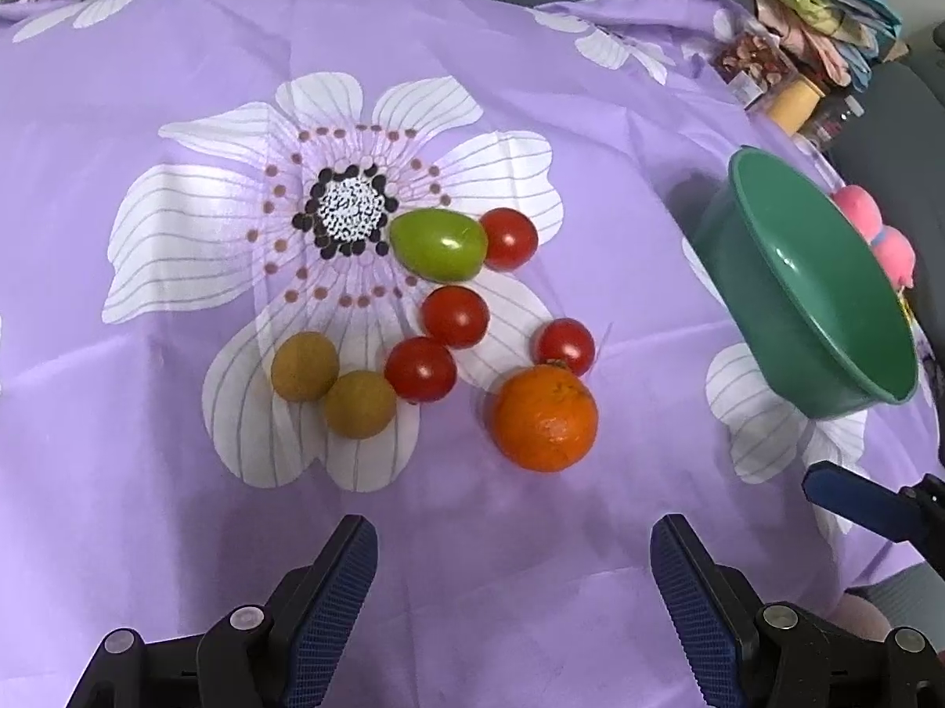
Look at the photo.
**After the orange at <545, 418> and the yellow-green fruit at <358, 407> trade places, the orange at <545, 418> ends up on which side of where it started in the image, right or left?
[A] right [B] left**
[B]

**In a horizontally flipped, selfie-style version of this photo, is the green bowl at <758, 245> on the right or left?
[A] right [B] left**
[B]

**If the image were rotated by two quarter turns, would the green bowl at <758, 245> sit on the right or left?
[A] left [B] right**
[A]

**If the items were numbered upward starting from the bottom of the picture, which of the green fruit at <441, 245> or the yellow-green fruit at <358, 407> gets the smaller number?
[A] the green fruit [B] the yellow-green fruit**
[B]

